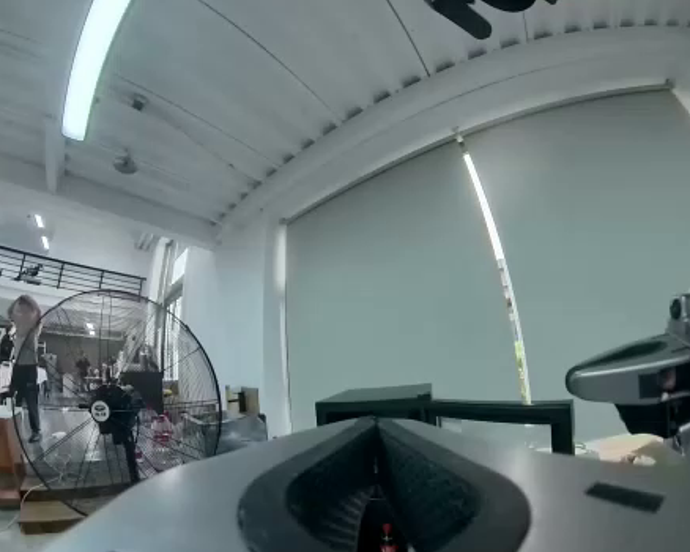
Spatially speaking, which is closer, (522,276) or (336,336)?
(522,276)

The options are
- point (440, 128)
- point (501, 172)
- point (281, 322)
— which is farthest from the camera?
point (281, 322)

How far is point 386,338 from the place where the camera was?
147.2cm

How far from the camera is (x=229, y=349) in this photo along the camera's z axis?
7.550 ft

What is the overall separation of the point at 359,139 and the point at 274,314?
5.363ft

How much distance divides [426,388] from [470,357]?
552mm

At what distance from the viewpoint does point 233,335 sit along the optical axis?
2288 mm

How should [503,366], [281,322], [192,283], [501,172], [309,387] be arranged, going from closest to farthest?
[503,366] < [501,172] < [309,387] < [281,322] < [192,283]

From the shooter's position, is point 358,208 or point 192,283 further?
point 192,283

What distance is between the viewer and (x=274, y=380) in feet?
6.300

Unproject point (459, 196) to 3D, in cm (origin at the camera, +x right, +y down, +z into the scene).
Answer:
(70.8, -51.7, 136.4)

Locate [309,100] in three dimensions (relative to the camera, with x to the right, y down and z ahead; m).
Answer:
(-0.287, -1.306, 1.574)

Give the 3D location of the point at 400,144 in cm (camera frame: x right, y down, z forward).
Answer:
(39.1, -97.8, 161.2)

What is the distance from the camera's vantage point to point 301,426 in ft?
5.853

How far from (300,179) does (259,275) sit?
3.151 feet

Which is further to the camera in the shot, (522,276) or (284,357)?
(284,357)

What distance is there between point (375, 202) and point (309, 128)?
0.851 meters

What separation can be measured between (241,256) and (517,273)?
2496 mm

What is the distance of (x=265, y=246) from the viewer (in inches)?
88.75

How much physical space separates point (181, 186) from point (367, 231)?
6.799 feet

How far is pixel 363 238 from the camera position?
1.772m

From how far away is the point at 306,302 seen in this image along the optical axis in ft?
6.609

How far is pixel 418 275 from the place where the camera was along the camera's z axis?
1428 millimetres
